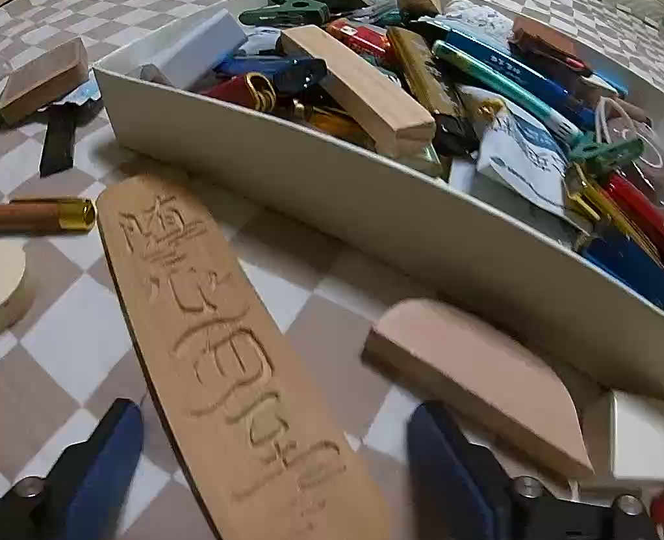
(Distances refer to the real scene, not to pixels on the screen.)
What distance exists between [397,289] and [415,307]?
0.02 metres

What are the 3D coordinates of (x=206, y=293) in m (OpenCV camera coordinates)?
(-0.040, 0.007, 0.125)

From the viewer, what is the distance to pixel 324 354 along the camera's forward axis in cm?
12.4

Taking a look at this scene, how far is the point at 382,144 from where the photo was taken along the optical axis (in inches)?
4.98

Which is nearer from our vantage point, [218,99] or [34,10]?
[218,99]

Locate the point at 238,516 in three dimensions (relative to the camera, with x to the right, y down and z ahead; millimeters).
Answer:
(-22, 62, 85)

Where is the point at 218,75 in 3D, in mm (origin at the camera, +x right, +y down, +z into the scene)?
(-51, -94, 171)

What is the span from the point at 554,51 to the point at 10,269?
279 millimetres

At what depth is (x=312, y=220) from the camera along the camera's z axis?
0.494 ft

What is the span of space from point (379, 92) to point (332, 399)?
0.335ft

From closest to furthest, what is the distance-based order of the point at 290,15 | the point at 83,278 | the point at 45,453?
the point at 45,453 < the point at 83,278 < the point at 290,15

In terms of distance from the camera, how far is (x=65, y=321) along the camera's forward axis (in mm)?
119

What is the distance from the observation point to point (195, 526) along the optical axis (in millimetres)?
86

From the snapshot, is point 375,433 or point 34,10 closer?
point 375,433

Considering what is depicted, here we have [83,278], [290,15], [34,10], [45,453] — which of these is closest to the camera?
[45,453]

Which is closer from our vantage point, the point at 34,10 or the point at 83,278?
the point at 83,278

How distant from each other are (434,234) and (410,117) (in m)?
0.04

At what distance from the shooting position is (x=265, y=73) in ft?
0.42

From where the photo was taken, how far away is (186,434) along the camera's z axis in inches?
3.81

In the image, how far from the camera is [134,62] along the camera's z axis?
0.17m

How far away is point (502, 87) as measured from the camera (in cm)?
15.7

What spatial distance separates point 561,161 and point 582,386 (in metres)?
0.09

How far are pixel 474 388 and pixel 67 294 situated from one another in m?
0.14
